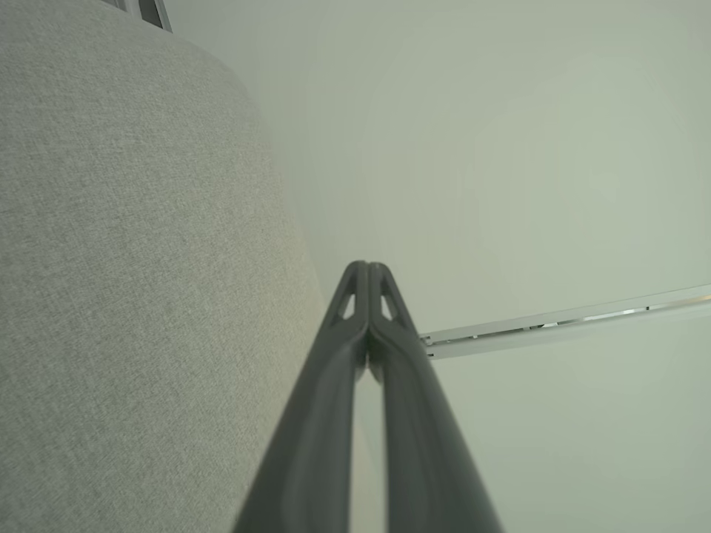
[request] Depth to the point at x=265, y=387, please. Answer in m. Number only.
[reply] 0.334
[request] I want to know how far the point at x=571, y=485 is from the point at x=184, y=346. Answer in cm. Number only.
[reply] 116.9
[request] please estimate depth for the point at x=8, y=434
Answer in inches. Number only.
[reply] 5.9
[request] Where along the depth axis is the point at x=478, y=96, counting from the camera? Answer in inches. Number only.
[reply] 30.6
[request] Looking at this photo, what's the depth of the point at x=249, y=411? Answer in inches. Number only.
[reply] 12.0
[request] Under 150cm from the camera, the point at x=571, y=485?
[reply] yes
